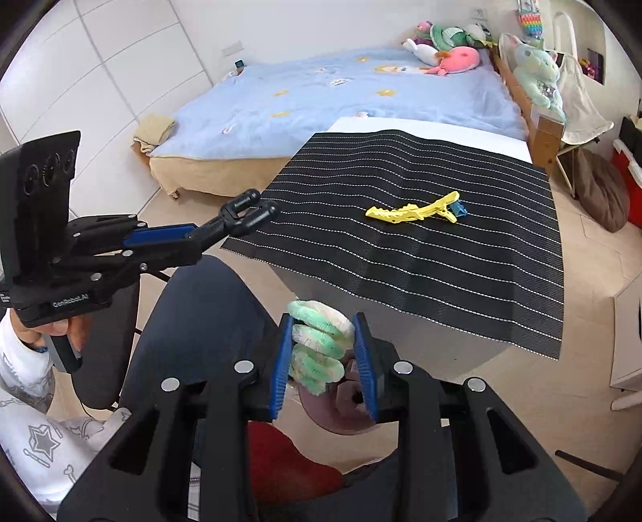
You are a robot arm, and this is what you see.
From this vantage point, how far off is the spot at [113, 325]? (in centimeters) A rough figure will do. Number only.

35

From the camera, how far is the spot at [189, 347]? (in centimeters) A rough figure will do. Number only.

24

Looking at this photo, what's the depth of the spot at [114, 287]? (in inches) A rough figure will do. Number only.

4

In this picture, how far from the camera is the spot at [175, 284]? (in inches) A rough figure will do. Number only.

11

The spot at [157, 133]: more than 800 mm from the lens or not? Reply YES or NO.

YES

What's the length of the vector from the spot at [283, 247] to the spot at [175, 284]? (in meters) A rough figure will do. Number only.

0.15

